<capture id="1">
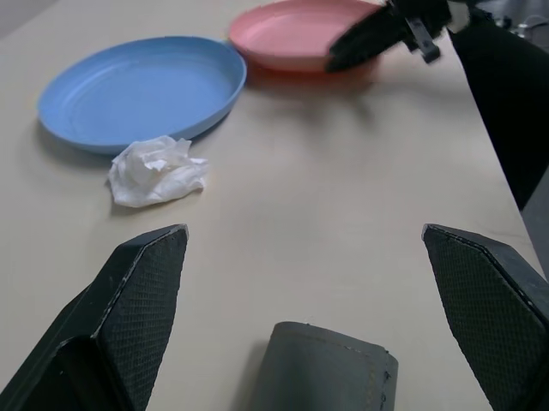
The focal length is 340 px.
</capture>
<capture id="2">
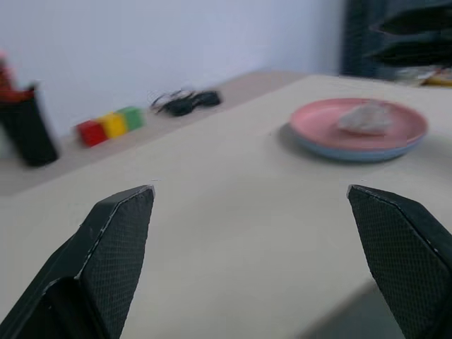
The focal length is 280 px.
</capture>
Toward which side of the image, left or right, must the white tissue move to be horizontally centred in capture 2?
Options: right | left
left
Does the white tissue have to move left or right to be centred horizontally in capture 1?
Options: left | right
right
